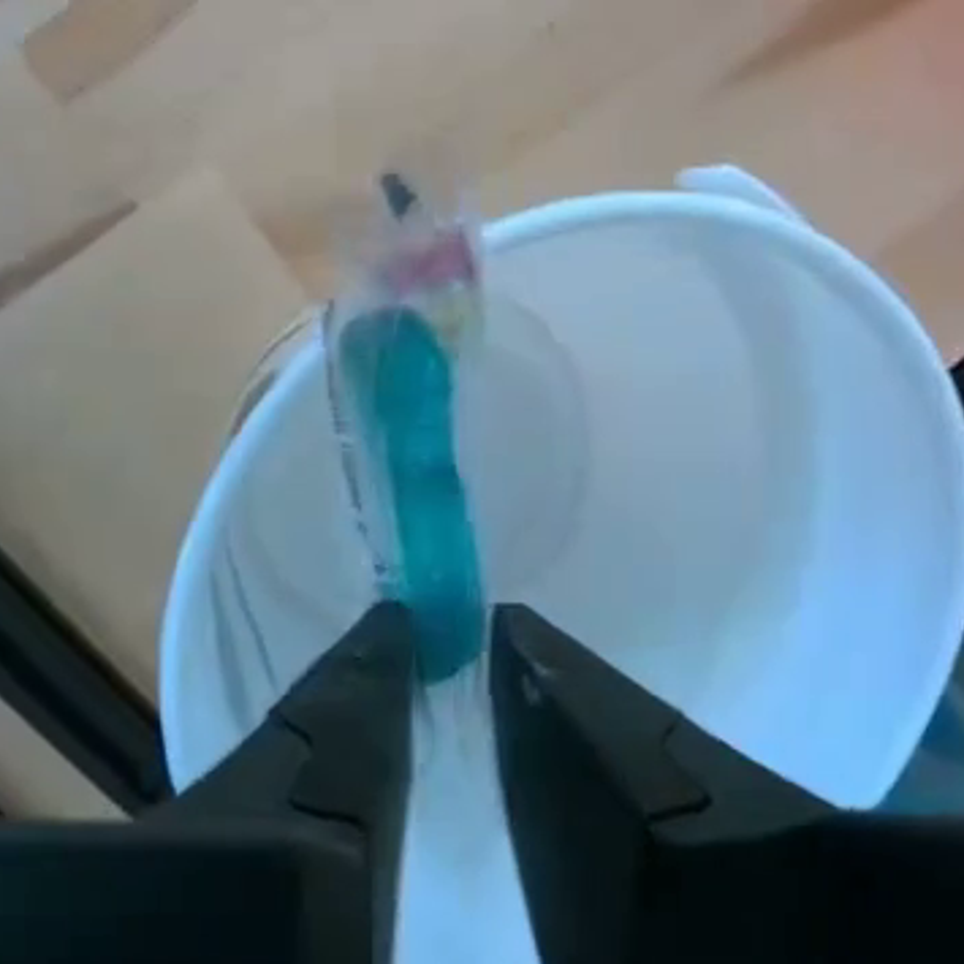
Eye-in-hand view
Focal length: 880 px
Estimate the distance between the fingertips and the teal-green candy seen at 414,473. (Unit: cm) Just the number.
2.3
